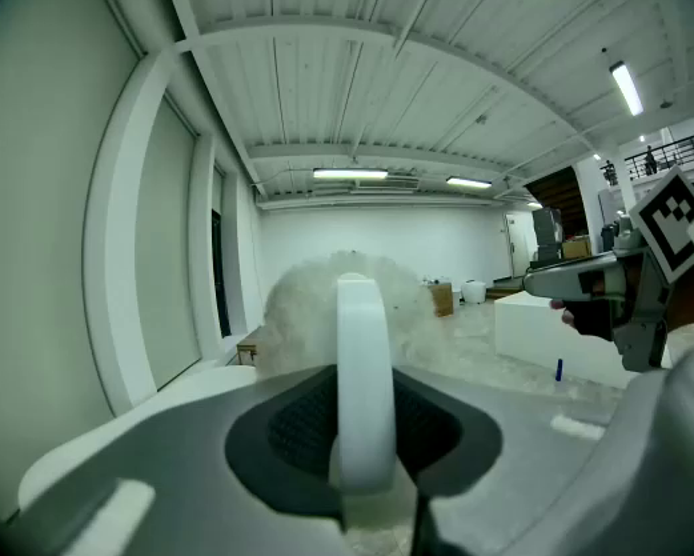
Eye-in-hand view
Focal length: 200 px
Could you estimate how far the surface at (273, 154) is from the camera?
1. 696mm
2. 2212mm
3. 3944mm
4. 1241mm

2.

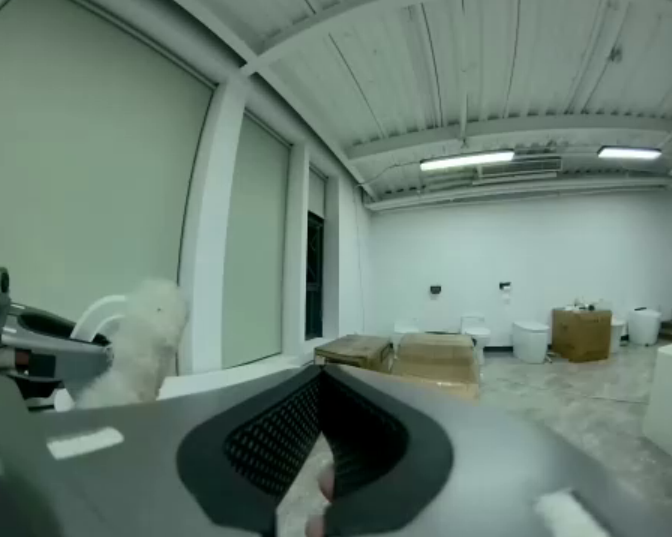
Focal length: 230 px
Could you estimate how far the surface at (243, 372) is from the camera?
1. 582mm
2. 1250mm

2.

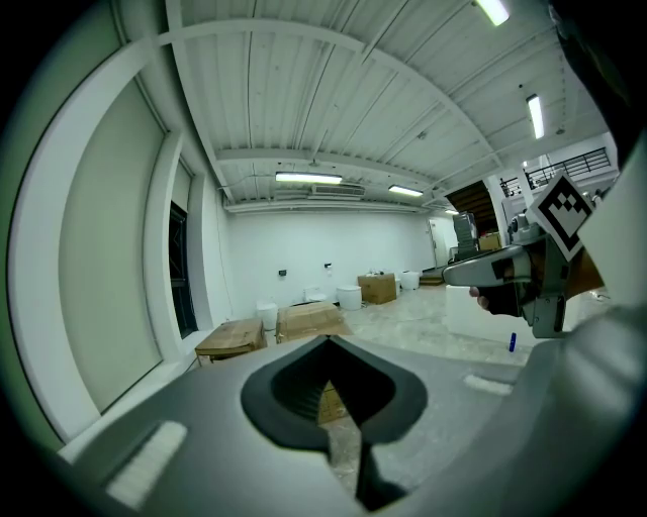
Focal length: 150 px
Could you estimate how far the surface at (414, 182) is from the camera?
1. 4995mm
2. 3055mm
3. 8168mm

2.

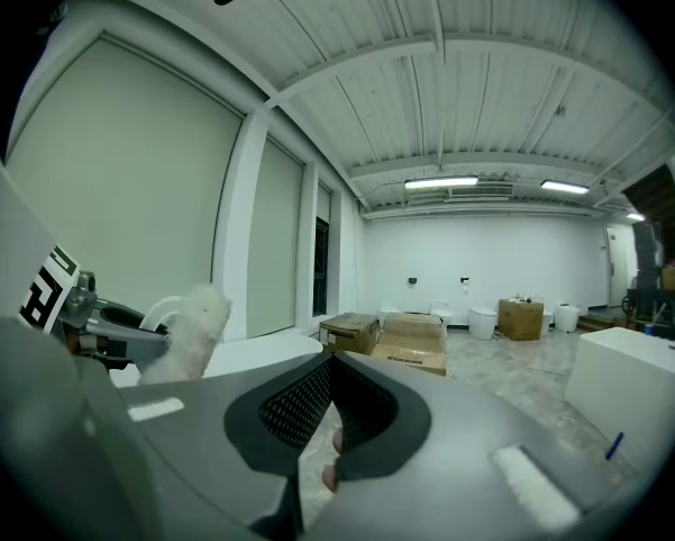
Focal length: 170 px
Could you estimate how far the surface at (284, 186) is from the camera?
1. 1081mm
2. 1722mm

2.

